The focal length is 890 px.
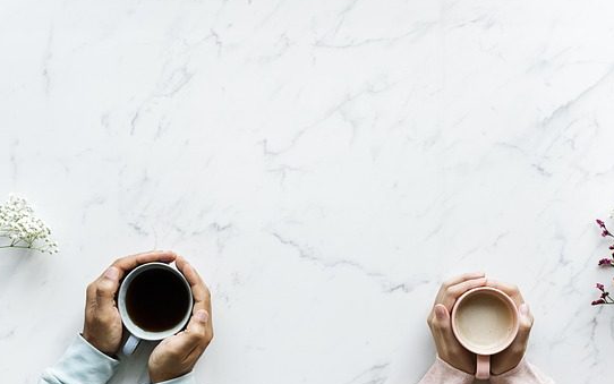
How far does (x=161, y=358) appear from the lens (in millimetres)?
1479

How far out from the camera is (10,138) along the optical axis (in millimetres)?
1575

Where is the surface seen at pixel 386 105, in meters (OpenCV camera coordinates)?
(0.14, -0.15, 1.57)

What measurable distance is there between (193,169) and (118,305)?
0.88 feet

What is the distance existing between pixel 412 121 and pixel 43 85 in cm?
66

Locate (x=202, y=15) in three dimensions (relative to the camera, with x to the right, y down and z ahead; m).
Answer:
(-0.19, -0.31, 1.57)

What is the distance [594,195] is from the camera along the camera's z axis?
5.19ft

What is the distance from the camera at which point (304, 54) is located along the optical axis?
1.57m

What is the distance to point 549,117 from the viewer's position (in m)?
1.58

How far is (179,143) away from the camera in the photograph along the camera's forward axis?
1571mm

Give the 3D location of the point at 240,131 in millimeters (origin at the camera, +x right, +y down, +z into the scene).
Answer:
(-117, -106, 1572)

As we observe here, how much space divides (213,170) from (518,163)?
539 mm

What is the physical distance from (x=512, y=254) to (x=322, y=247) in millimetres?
336

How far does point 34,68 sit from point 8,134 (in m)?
0.13

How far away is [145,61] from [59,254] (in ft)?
1.22

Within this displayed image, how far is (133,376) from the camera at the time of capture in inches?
61.1

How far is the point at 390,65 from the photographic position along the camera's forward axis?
5.16 feet

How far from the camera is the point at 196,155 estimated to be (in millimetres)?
1572
